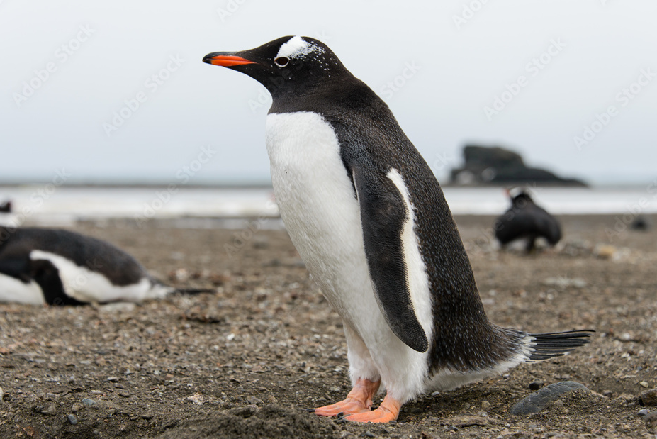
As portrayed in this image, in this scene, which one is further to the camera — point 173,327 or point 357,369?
point 173,327

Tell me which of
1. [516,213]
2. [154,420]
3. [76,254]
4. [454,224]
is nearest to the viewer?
[154,420]

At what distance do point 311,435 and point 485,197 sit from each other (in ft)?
89.2

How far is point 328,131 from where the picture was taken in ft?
9.04

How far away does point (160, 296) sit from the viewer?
551cm

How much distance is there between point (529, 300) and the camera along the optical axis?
5485mm

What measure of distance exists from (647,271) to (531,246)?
279 centimetres

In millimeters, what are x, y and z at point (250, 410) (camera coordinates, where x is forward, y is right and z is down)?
(2453, -299, 731)

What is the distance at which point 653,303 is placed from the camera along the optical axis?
5181mm

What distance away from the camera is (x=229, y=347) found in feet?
13.0

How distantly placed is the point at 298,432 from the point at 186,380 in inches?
45.1

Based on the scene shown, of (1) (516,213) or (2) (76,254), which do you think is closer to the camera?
(2) (76,254)

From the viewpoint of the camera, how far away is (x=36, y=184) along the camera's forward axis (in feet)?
121

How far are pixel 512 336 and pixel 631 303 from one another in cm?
258

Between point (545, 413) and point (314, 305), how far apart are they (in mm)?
2745

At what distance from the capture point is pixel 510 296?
564 centimetres

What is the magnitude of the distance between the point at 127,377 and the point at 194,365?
1.26 feet

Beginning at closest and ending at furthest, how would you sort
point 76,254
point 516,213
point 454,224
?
1. point 454,224
2. point 76,254
3. point 516,213

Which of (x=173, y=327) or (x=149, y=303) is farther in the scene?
(x=149, y=303)

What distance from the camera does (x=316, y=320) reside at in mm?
4732

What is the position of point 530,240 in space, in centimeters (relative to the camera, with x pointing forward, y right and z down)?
(972, 308, 32)

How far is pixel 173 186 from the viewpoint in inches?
1353

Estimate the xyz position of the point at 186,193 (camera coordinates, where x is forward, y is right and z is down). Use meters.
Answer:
(28.29, -6.28, -1.13)
